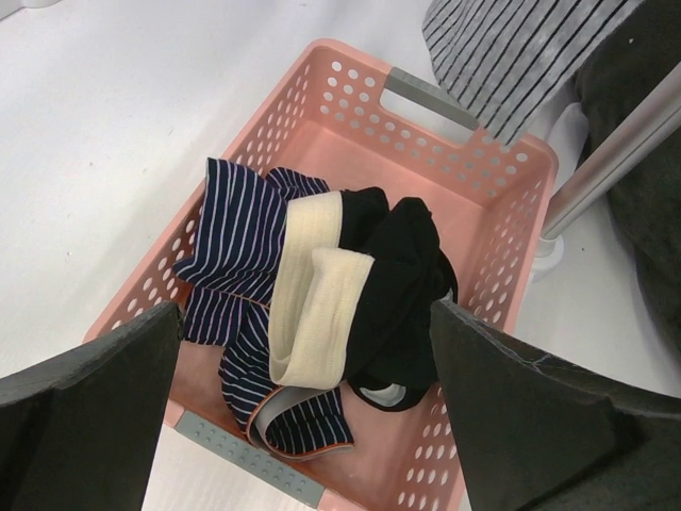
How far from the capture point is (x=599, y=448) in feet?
0.214

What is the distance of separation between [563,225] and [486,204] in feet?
0.250

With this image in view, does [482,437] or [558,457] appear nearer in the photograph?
[558,457]

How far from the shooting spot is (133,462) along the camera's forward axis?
0.106 m

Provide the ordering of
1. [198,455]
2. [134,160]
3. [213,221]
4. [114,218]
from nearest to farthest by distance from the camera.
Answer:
[213,221], [198,455], [114,218], [134,160]

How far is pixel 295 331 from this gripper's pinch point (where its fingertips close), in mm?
131

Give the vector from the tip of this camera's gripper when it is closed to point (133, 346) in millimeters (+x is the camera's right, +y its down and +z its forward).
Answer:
(-37, 4, -43)

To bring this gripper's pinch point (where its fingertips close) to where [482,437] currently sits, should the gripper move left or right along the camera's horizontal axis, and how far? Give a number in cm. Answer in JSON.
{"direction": "right", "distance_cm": 4.5}

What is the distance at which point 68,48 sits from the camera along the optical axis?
0.405m

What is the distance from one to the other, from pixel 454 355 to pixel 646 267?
1.198 ft

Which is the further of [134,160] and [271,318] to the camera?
[134,160]

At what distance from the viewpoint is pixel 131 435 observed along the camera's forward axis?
105 millimetres

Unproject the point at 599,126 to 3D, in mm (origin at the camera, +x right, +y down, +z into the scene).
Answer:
(230, -115, 425)

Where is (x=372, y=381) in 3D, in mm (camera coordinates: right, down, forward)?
(21, 84, 309)

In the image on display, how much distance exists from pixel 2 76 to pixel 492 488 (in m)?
0.475

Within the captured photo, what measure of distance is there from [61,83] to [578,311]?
19.27 inches

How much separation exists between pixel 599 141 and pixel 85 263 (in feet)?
1.458

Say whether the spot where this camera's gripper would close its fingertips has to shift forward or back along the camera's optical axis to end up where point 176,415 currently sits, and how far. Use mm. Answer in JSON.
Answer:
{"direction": "forward", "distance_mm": 72}

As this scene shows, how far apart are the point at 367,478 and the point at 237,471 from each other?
0.085 m

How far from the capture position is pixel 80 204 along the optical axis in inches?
13.55

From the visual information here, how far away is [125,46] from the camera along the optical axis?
42.0cm

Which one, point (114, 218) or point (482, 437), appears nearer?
point (482, 437)

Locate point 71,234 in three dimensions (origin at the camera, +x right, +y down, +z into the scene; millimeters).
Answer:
(-203, -16, 332)

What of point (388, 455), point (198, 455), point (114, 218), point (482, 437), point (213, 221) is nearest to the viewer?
point (482, 437)

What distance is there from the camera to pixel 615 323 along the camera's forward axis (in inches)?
15.94

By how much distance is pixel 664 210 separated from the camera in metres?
0.368

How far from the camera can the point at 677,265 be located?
1.203 feet
